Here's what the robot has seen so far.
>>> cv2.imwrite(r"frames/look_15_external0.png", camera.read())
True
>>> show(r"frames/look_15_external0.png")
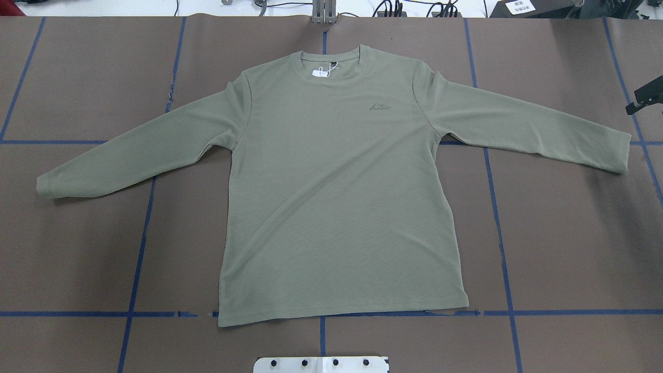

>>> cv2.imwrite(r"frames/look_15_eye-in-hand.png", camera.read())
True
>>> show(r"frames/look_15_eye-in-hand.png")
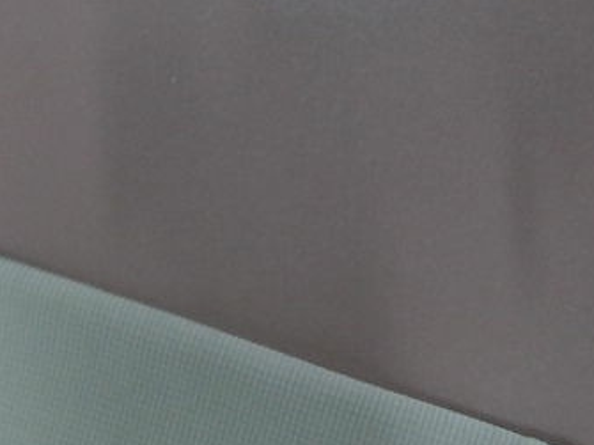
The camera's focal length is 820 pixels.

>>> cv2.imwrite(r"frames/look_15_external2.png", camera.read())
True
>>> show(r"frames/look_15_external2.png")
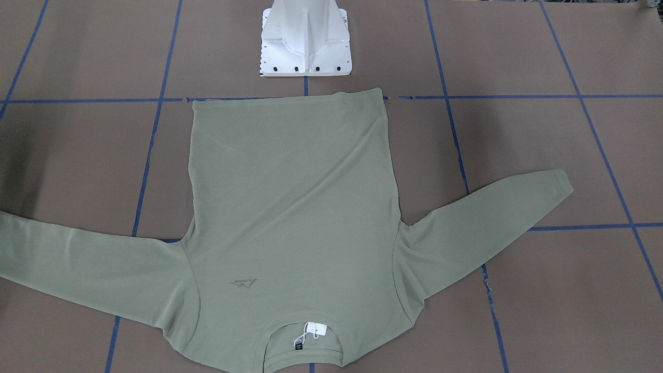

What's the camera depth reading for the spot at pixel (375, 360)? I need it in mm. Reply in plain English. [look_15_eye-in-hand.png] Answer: Relative to the camera, the spot at pixel (375, 360) sits at a depth of 247 mm.
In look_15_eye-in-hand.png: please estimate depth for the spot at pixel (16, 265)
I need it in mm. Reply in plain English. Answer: From the lens, the spot at pixel (16, 265) is about 260 mm away.
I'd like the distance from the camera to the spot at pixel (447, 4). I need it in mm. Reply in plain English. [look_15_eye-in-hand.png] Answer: The spot at pixel (447, 4) lies at roughly 240 mm from the camera.
